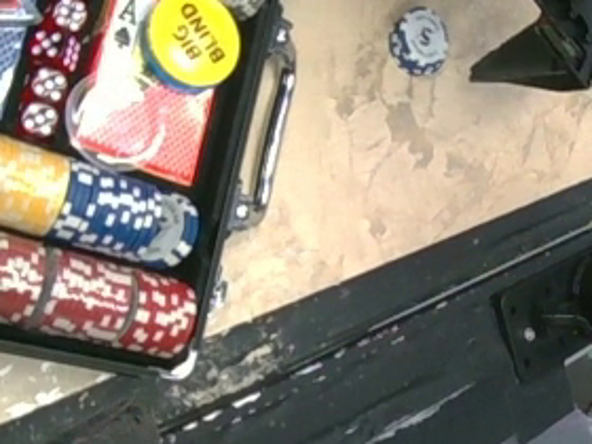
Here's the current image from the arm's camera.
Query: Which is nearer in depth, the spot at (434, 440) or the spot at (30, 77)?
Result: The spot at (30, 77) is closest.
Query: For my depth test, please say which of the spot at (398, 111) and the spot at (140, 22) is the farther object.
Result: The spot at (398, 111), I'd say.
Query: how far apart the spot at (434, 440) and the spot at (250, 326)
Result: approx 6.1 inches
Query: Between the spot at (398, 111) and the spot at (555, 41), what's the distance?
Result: It's about 4.8 inches.
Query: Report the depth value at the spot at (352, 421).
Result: Its depth is about 22.3 inches.
